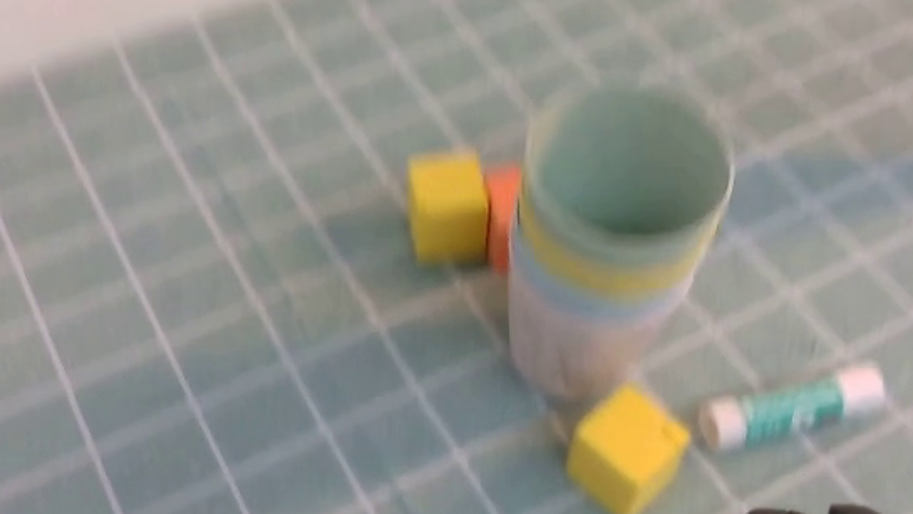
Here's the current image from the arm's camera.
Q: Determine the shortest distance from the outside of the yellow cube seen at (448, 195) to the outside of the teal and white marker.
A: 13.1 cm
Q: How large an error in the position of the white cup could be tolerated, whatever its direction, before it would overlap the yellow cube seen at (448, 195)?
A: 6.6 cm
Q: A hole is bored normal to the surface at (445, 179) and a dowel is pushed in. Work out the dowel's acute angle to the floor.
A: 88 deg
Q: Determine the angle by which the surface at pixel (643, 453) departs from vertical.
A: 87 deg
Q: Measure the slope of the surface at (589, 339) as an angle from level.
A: 85 deg
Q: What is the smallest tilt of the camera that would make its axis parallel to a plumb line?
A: 38 deg
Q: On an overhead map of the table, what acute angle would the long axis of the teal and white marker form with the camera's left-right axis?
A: 17 deg
